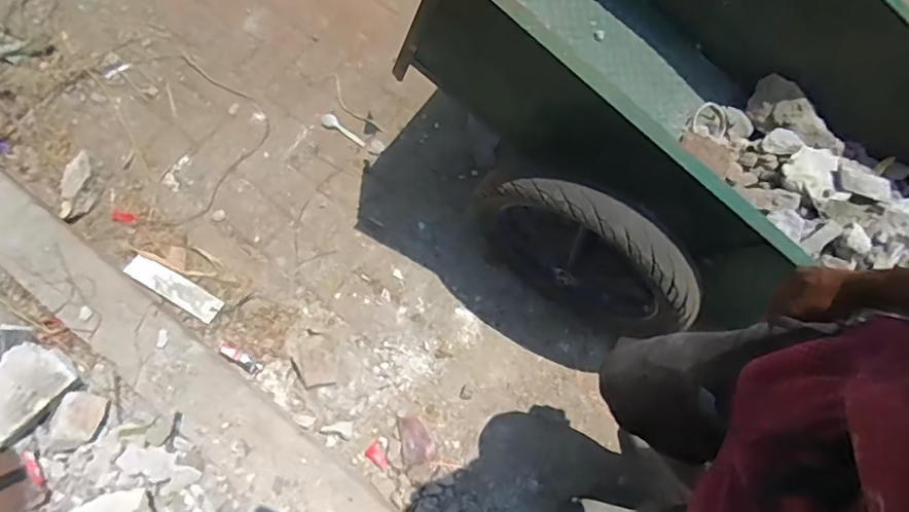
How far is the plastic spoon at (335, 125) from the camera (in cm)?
153.4
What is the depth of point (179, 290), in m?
1.365
